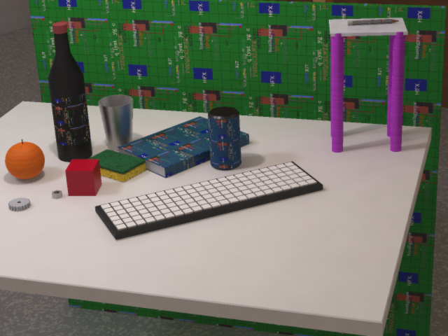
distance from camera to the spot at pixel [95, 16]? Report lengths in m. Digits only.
2.44
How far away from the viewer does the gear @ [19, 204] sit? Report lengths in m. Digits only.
1.89
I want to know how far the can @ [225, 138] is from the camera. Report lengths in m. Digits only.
1.98
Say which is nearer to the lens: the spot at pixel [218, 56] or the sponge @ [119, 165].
sponge @ [119, 165]
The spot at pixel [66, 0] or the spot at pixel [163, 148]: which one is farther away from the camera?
spot at pixel [66, 0]
